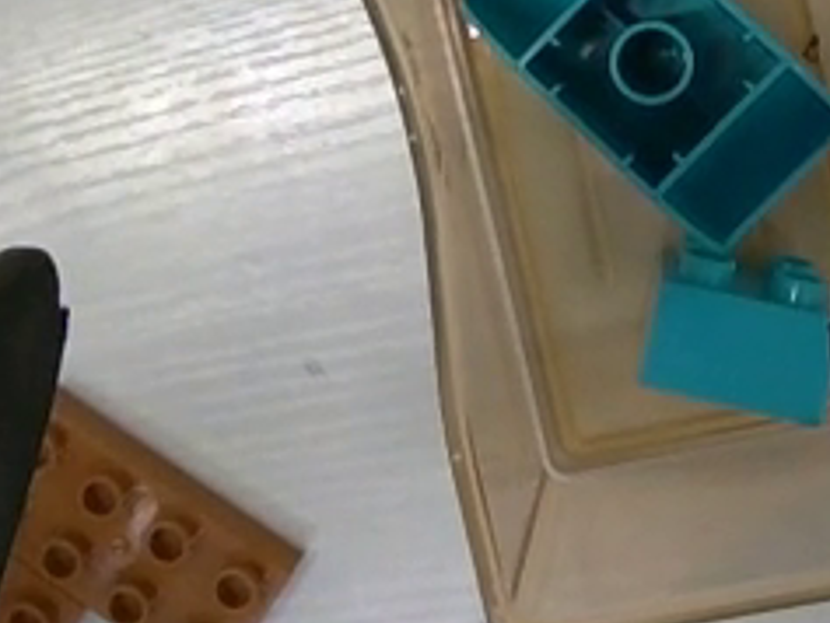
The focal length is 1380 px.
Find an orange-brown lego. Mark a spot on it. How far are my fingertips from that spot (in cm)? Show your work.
Where the fingertips would meet: pixel (439, 289), depth ≈ 14.9 cm
Orange-brown lego: pixel (124, 533), depth ≈ 27.3 cm
Forward = object depth - fingertip depth = 27.3 - 14.9 = 12.4 cm
Right of the fingertips ≈ -6.8 cm
Down from the fingertips ≈ 6.5 cm
Total distance = √(forward² + right² + down²) = √(12.4² + (-6.8)² + 6.5²) = 15.6 cm
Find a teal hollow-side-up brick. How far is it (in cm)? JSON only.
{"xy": [597, 8], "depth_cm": 22.6}
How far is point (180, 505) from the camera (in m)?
0.270
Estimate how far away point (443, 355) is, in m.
0.246
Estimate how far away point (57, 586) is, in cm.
27.5
